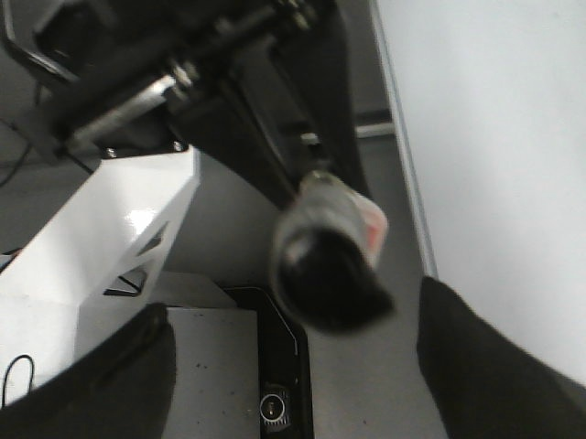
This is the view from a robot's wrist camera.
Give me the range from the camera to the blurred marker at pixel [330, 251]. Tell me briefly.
About 94 mm.
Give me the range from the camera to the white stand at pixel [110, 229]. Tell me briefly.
About 499 mm.
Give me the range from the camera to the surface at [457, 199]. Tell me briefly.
About 445 mm.
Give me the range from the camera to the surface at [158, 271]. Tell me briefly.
About 573 mm.
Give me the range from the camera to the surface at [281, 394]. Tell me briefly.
About 920 mm.
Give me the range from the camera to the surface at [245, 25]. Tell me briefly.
About 137 mm.
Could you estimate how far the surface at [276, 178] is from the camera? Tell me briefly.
162 mm from the camera.
